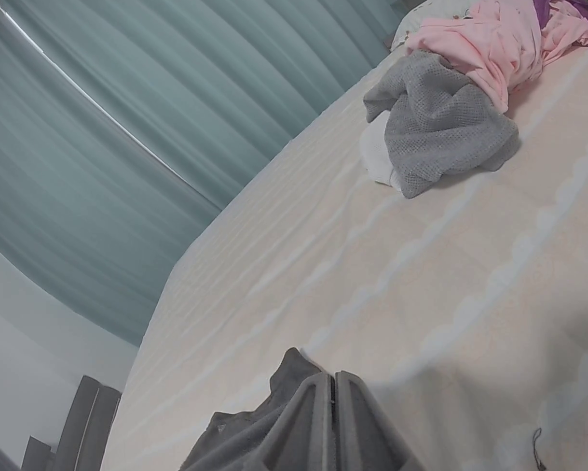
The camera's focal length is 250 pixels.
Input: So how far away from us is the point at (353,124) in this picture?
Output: about 54.8 cm
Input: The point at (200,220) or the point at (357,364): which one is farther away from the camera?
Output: the point at (200,220)
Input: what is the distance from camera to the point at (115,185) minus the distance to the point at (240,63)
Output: about 25.7 cm
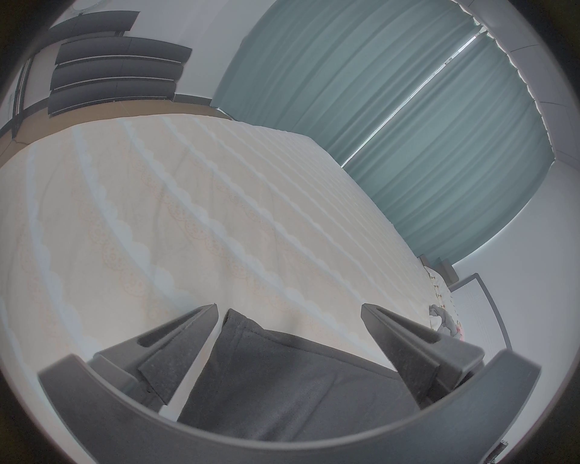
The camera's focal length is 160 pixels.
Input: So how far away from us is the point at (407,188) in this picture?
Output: about 115.0 cm
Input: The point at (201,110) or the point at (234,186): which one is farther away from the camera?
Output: the point at (201,110)
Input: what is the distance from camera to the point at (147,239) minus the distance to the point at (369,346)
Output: about -8.4 cm
